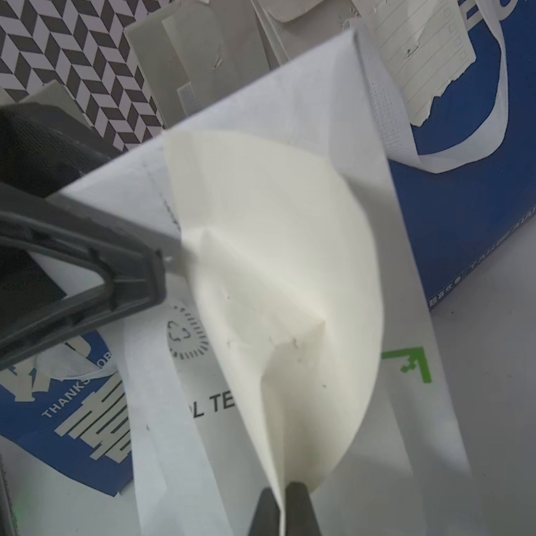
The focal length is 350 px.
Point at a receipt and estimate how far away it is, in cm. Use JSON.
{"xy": [277, 300], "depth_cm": 8.9}
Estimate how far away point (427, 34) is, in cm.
24.7
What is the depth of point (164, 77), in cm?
25.4
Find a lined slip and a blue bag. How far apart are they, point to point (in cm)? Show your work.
Lined slip: pixel (419, 51), depth ≈ 24.9 cm
Blue bag: pixel (496, 199), depth ≈ 29.3 cm
Gap in the image plane ≈ 11.9 cm
Depth gap = 29.3 - 24.9 = 4.4 cm
Distance = sqrt(gap in the image plane^2 + depth gap^2) = sqrt(11.9^2 + 4.4^2) = 12.7 cm
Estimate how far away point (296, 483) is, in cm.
8.8
